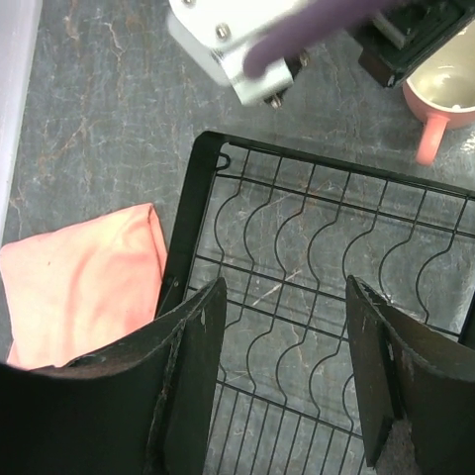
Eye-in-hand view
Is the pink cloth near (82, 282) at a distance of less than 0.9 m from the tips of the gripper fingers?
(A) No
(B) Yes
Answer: B
